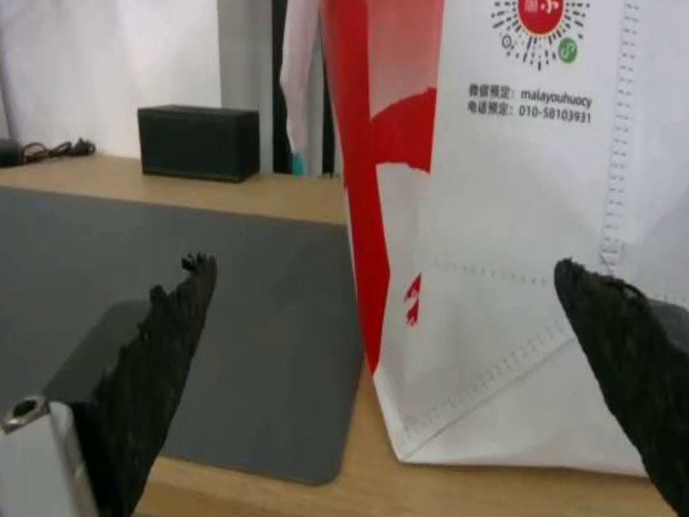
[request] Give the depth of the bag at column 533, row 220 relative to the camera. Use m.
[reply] 0.20
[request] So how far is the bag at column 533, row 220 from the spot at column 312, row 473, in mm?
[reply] 164
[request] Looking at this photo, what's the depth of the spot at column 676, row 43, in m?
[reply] 0.18
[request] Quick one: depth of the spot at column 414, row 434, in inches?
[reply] 10
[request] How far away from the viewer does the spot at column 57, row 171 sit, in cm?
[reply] 80
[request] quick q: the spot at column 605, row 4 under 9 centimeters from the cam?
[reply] nope
